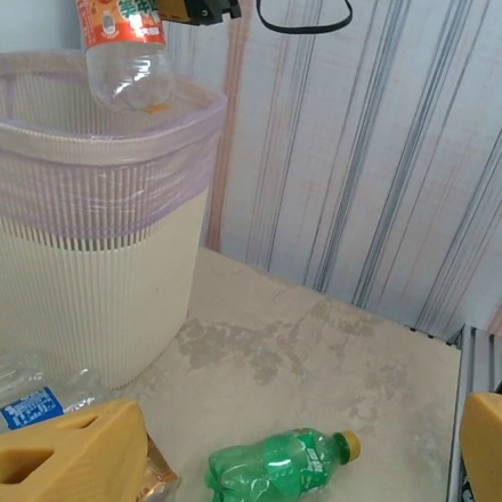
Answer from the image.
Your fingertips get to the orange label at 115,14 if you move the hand 133 millimetres left, 88 millimetres up and 293 millimetres forward.
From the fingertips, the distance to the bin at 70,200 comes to 305 millimetres.
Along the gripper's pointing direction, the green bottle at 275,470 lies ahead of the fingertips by 203 millimetres.
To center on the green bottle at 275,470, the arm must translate left.
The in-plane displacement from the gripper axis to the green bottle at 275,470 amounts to 20 millimetres left and 278 millimetres down.
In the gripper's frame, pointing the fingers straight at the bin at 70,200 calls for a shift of 173 millimetres left and 38 millimetres down.
